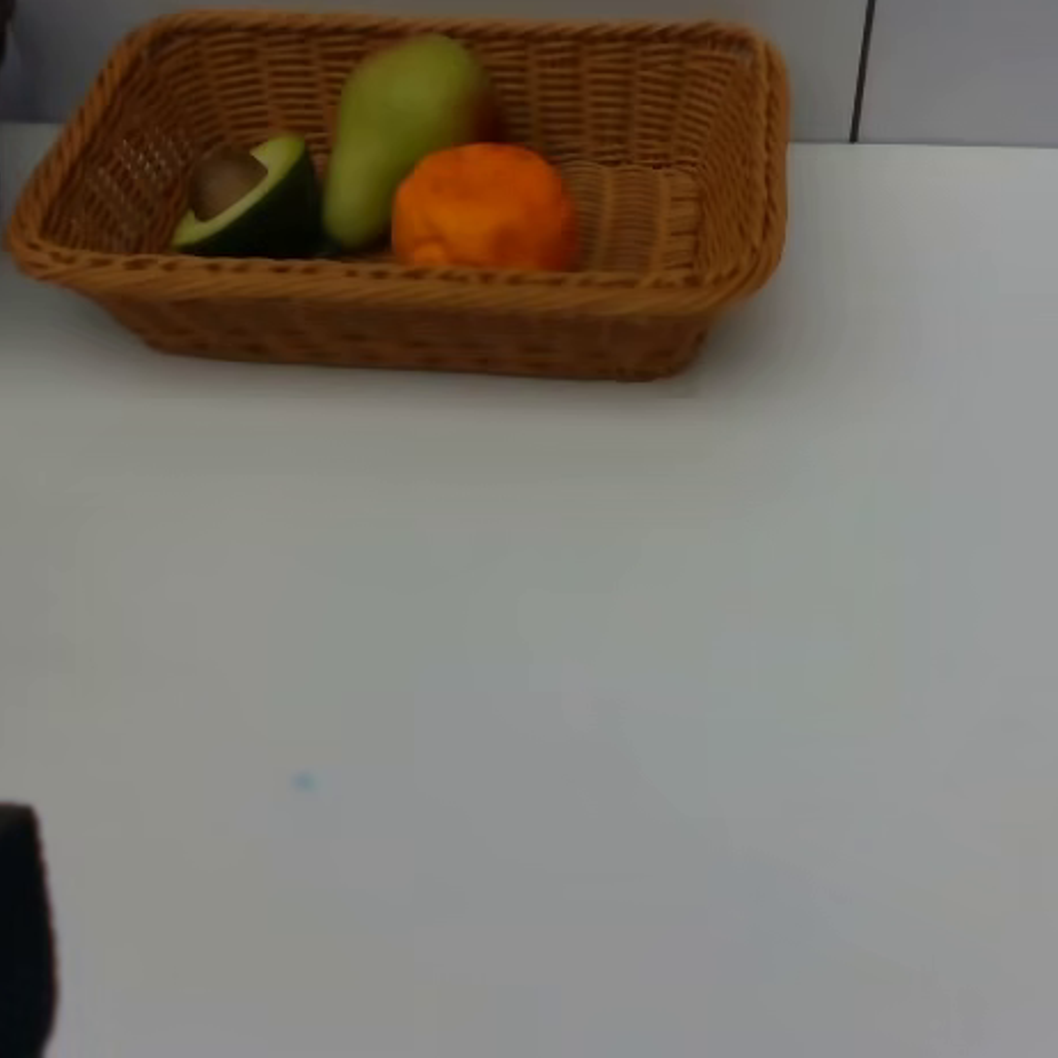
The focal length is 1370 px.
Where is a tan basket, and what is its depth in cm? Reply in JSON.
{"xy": [660, 117], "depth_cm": 63.0}
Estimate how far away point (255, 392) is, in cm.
56.4
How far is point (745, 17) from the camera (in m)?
0.631
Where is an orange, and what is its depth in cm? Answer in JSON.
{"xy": [486, 204], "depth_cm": 53.2}
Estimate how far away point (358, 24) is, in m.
0.622
